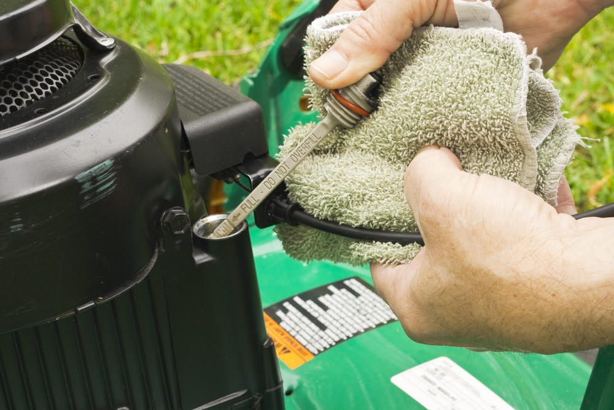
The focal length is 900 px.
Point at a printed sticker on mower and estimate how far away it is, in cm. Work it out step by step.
Pixel: (323, 318)
Edges: (271, 337), (381, 299)
Apparent size = sqrt((381 - 271)^2 + (337 - 299)^2) = 116 px
Real size ≈ 9.3 cm
Distance from the camera = focal length * real size / apparent size = 900 * 9.3 / 116 = 72.2 cm
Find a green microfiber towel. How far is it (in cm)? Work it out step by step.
Pixel: (419, 115)
Edges: (276, 228), (541, 73)
Apparent size = sqrt((541 - 276)^2 + (228 - 73)^2) = 307 px
Real size ≈ 17.4 cm
Distance from the camera = focal length * real size / apparent size = 900 * 17.4 / 307 = 51.0 cm
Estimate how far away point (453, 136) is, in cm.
50.2
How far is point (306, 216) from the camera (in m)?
0.537
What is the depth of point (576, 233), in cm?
45.5
